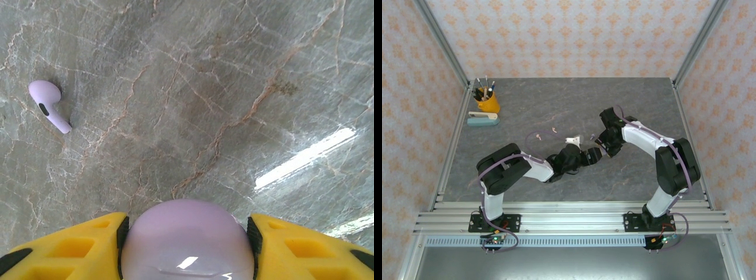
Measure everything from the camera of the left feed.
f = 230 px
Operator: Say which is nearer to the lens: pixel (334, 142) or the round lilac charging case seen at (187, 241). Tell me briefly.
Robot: Looks like the round lilac charging case seen at (187, 241).
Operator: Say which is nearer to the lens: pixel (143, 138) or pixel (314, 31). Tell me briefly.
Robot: Looks like pixel (314, 31).
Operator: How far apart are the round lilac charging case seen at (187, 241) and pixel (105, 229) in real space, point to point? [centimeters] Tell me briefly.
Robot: Estimated: 2.7 cm.
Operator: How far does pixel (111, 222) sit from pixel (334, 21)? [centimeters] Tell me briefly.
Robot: Close to 11.2 cm.
